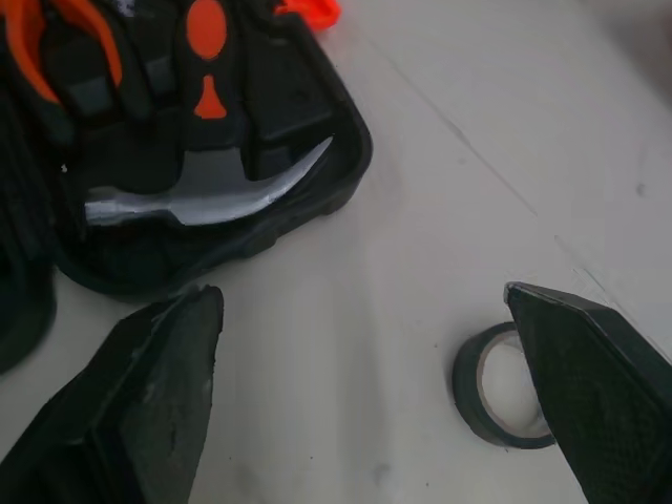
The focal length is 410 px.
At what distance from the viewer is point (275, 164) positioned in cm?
19.1

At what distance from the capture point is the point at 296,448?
0.16m

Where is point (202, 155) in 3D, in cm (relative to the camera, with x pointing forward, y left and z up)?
(18.3, 5.8, 4.4)

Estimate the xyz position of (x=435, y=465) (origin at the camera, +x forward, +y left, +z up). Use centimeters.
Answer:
(16.7, -4.1, -8.5)

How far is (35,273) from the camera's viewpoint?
0.510 ft

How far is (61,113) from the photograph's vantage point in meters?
0.18

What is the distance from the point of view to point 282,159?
0.633 feet

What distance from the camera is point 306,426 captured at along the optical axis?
165mm

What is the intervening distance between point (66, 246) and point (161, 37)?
4.62 inches

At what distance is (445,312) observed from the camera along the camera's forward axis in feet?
0.63

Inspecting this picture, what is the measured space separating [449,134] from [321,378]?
0.15 m

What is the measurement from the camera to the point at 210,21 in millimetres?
203

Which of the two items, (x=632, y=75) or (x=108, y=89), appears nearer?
(x=108, y=89)

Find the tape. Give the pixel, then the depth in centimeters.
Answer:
[469, 392], 17.0 centimeters

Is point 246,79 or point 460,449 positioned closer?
point 460,449

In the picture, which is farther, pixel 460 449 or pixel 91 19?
pixel 91 19

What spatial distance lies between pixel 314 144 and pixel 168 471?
0.16 metres

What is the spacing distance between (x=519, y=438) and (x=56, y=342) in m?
0.19
